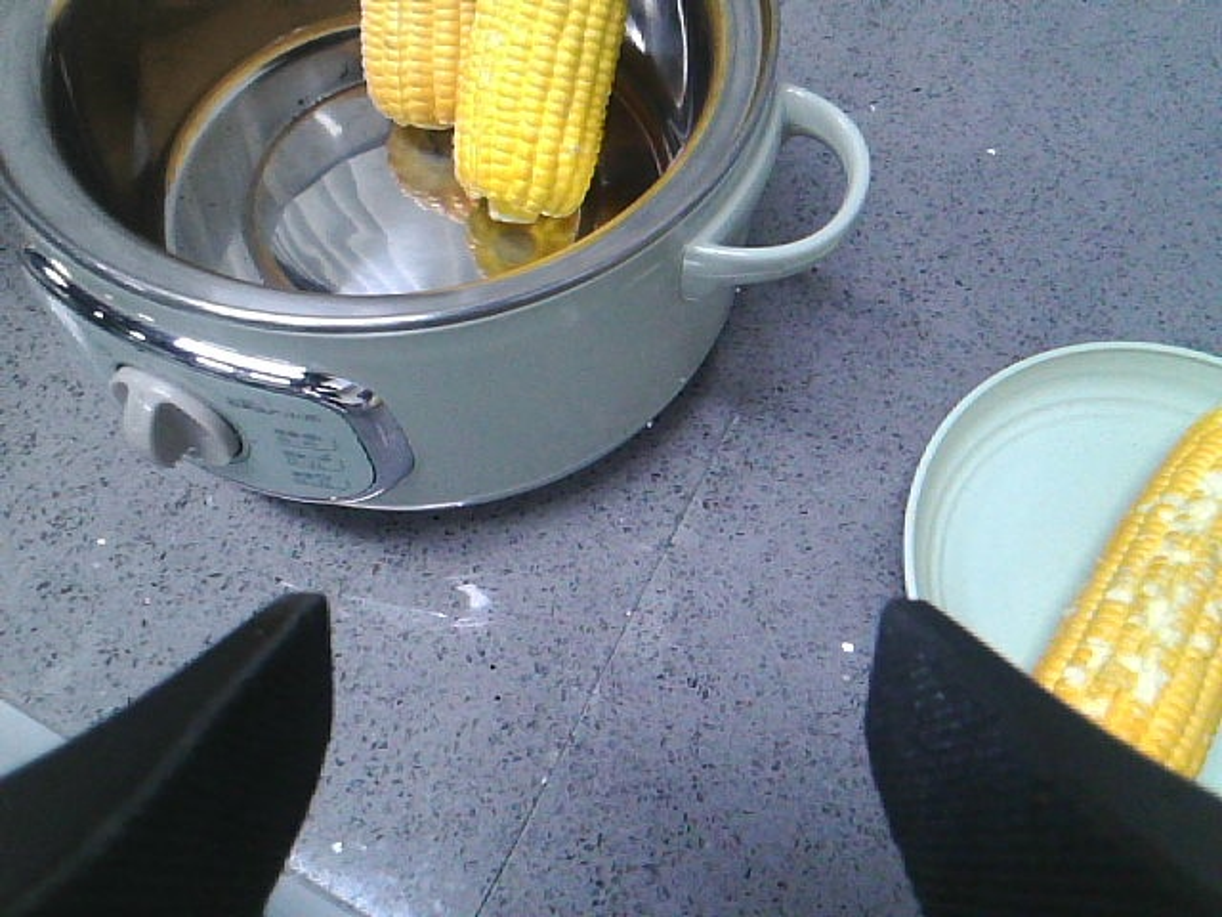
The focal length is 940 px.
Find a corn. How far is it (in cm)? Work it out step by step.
Position in the image: (541, 58)
Edge pixels: (460, 89), (604, 118)
Apparent span = sqrt((604 - 460)^2 + (118 - 89)^2) = 147 px
Real span ≈ 4.9 cm
Distance from the camera = focal length * real span / apparent span = 940 * 4.9 / 147 = 31.3 cm
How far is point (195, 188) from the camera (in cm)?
34.9
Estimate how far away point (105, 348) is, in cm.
26.2
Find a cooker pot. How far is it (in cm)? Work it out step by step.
Position in the image: (298, 319)
Edge pixels: (23, 254), (827, 254)
Apparent span = 827 - 23 = 804 px
Real span ≈ 22.2 cm
Distance from the camera = focal length * real span / apparent span = 940 * 22.2 / 804 = 26.0 cm
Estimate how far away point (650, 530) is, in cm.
35.7
